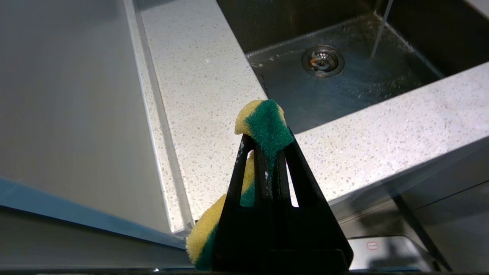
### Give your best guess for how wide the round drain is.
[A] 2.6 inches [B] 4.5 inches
[B] 4.5 inches

